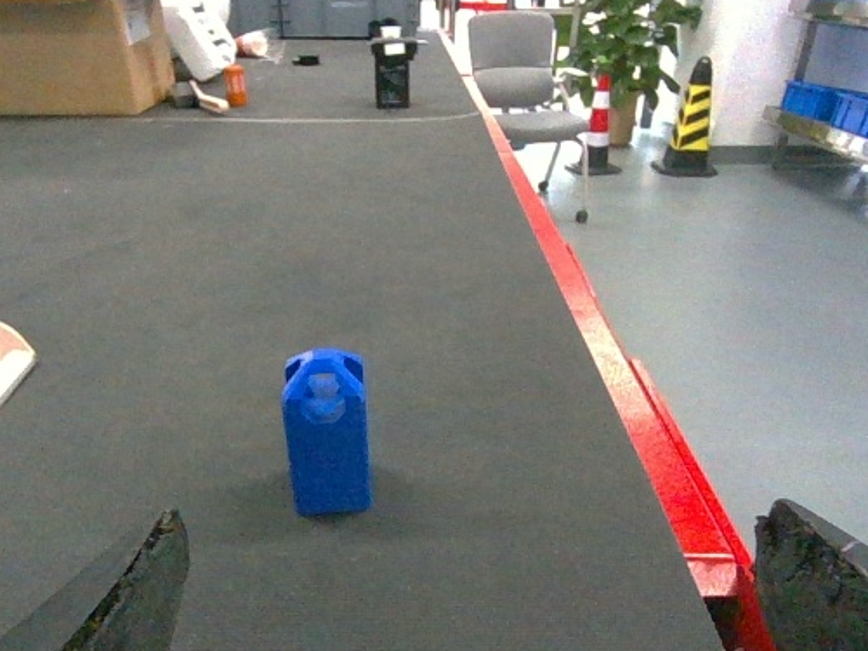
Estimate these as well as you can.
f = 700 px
How far laterally do the gripper fingers have to travel to be aligned with the blue block seen at (327,434)?

My estimate is 0.055 m left.

What is the depth gap between the gripper fingertips and the blue block seen at (327,434), along the approach direction only?

Estimated 0.241 m.

